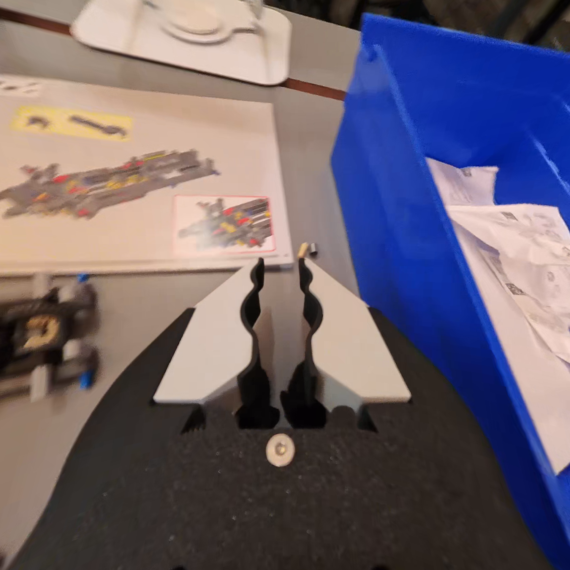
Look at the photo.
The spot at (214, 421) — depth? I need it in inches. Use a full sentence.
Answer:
In this image, the depth of the spot at (214, 421) is roughly 2.3 inches.
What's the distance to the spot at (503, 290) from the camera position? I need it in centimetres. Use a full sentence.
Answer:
In camera coordinates, the spot at (503, 290) has a depth of 17.6 centimetres.
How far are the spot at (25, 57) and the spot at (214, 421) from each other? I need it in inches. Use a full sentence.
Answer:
Measured in 3D, the distance from the spot at (25, 57) to the spot at (214, 421) is 14.9 inches.
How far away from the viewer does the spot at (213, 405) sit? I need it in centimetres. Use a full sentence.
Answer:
The spot at (213, 405) lies at roughly 6.3 centimetres from the camera.
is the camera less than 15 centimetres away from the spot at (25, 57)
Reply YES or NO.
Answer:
NO.
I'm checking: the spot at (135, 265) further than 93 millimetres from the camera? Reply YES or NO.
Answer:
YES.
